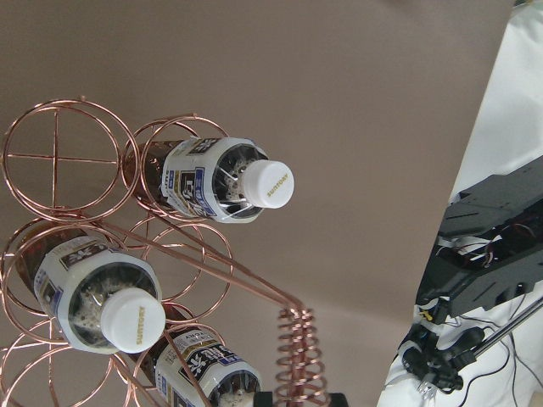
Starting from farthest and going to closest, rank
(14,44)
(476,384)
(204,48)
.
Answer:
1. (476,384)
2. (204,48)
3. (14,44)

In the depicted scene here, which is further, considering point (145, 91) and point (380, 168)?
point (380, 168)

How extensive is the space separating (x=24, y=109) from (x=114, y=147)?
0.101m

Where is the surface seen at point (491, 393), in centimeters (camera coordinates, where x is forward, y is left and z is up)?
(95.8, -53.6, -45.7)

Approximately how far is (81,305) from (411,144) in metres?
0.553

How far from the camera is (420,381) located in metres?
0.835

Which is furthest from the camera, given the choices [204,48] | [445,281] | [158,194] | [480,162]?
[480,162]

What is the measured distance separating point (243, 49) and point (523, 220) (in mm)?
549

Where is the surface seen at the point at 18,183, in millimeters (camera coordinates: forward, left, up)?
(440, 284, 25)

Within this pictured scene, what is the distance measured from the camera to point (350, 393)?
655 millimetres

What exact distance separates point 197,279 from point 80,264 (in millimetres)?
272

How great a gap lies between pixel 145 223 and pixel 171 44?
0.224 m

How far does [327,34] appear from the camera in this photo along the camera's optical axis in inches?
22.35

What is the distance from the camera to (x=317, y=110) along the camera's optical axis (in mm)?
575

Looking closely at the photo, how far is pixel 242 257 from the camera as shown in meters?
0.554

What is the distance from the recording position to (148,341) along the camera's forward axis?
0.806ft

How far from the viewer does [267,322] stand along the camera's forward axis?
0.581 meters

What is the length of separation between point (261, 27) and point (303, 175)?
21.0 cm

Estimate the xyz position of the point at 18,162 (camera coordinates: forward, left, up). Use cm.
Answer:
(43.8, 28.2, 4.9)

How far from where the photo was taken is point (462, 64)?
672mm

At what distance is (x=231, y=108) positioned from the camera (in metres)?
0.525

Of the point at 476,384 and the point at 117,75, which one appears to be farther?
the point at 476,384

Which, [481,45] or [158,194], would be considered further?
[481,45]
